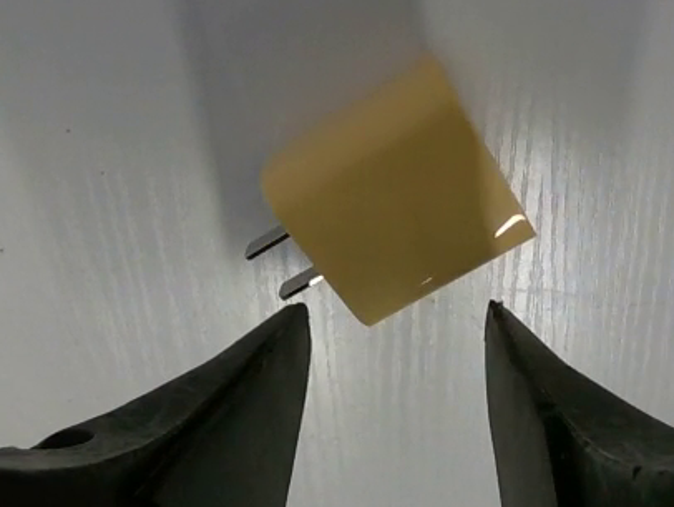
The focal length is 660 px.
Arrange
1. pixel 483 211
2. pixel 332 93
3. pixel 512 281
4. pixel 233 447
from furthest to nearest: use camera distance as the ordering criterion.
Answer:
pixel 512 281, pixel 332 93, pixel 483 211, pixel 233 447

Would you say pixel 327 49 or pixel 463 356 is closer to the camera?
pixel 327 49

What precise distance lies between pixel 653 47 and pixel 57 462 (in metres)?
0.14

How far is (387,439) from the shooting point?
0.19 m

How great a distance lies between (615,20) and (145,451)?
124mm

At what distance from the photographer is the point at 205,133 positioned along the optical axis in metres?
0.15

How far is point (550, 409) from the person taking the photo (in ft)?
0.28

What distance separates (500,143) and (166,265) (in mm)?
86

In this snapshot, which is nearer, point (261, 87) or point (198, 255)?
point (261, 87)

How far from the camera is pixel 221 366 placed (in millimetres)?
110

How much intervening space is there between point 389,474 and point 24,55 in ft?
0.48

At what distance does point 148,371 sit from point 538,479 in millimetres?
126

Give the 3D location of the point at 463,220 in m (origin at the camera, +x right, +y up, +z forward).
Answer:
(0.025, 0.006, 0.125)

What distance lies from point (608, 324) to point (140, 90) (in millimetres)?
131

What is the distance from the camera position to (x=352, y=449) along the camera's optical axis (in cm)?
19.4

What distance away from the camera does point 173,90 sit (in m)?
0.14

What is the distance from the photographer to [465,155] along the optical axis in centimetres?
12.0

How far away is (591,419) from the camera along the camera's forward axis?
0.265ft

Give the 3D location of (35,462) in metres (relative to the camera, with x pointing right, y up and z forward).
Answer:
(-0.029, -0.020, 0.067)

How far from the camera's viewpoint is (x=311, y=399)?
185mm

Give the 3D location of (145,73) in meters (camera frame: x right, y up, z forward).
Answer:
(-0.040, 0.038, 0.143)

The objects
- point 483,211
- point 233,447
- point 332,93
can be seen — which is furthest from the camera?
point 332,93

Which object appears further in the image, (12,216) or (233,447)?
(12,216)
